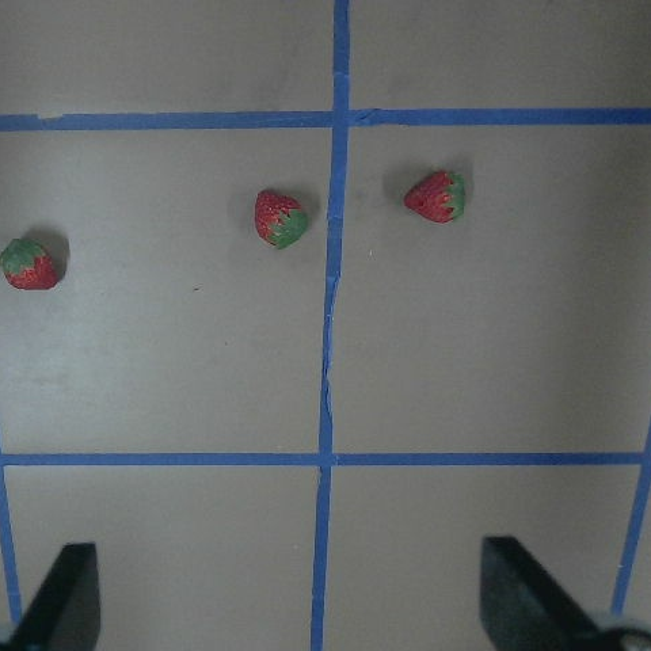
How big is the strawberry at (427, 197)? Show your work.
Real size ≈ 3.6 cm
Endpoints: (404, 197), (464, 197)
Size in pixels = 464 - 404 = 60 px
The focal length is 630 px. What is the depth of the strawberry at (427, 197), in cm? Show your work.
Depth = focal length * real size / size in pixels = 630 * 3.6 / 60 = 37.8 cm
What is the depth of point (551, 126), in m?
0.395
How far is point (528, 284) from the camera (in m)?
0.426
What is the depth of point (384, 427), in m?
0.458
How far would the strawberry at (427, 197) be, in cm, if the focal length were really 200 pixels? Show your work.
Depth = focal length * real size / size in pixels = 200 * 3.6 / 60 = 12.0 cm
